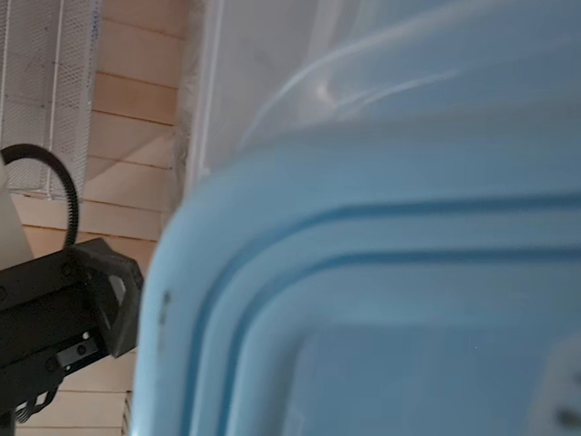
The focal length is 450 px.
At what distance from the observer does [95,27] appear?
569 mm

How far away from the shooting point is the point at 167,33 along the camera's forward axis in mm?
723

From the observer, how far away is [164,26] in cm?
71.8

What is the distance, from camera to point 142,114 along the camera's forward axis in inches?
28.26

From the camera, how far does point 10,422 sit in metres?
0.206

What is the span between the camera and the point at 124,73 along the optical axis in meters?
0.695

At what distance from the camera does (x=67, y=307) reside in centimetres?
22.8

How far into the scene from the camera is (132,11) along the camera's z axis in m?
0.689

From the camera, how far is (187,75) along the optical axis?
0.644m
